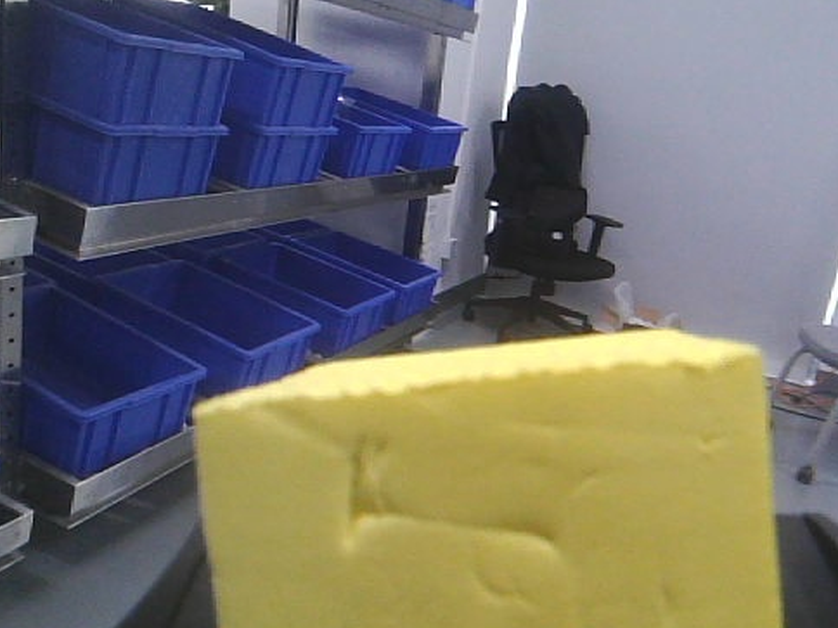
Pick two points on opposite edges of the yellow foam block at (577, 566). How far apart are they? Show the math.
Actual size ≈ 5.1 cm
Endpoints: (214, 592), (775, 553)
Size in the image = √((775 - 214)² + (592 - 553)²) = 562 px
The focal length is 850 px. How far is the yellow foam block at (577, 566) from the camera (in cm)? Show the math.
Distance = focal length · actual size / size in the image = 850 · 5.1 / 562 = 7.7 cm
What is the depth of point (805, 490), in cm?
290.1
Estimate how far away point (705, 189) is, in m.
4.12
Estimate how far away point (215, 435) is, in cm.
7.4
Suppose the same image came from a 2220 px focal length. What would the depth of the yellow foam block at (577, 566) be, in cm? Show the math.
Distance = focal length · actual size / size in the image = 2220 · 5.1 / 562 = 20.1 cm
